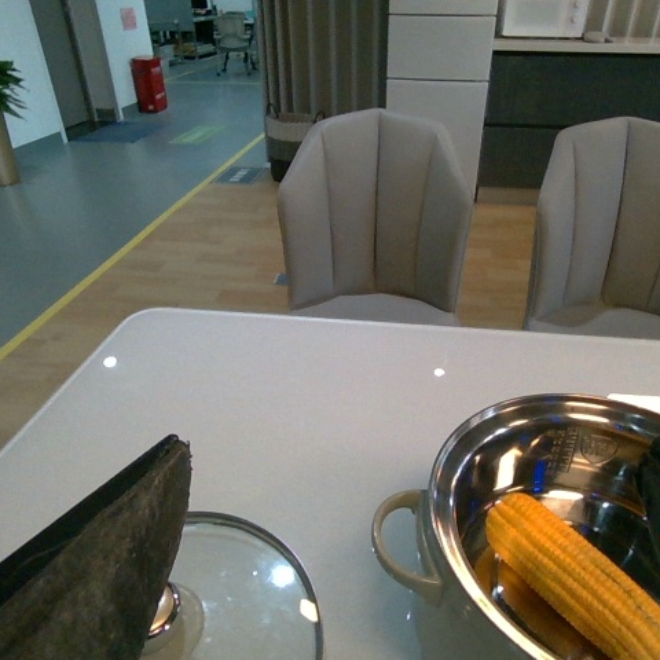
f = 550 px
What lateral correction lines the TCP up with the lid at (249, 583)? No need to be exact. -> Left by 4 inches
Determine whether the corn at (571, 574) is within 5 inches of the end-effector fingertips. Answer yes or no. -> No
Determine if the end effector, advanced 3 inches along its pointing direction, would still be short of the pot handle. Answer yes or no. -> Yes
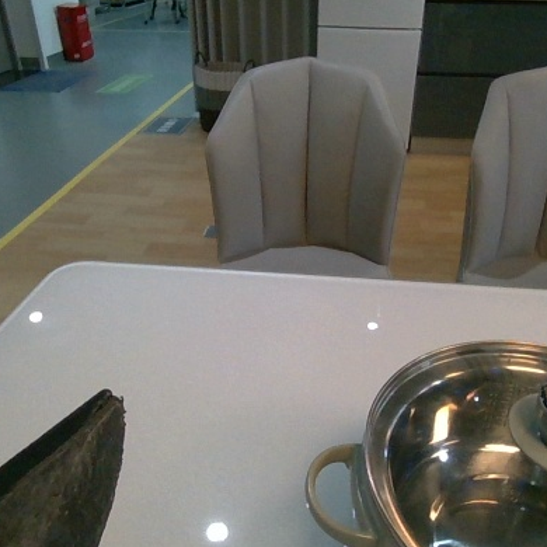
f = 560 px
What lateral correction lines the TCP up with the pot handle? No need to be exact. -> Right by 1 inch
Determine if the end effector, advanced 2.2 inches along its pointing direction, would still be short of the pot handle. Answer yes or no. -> Yes
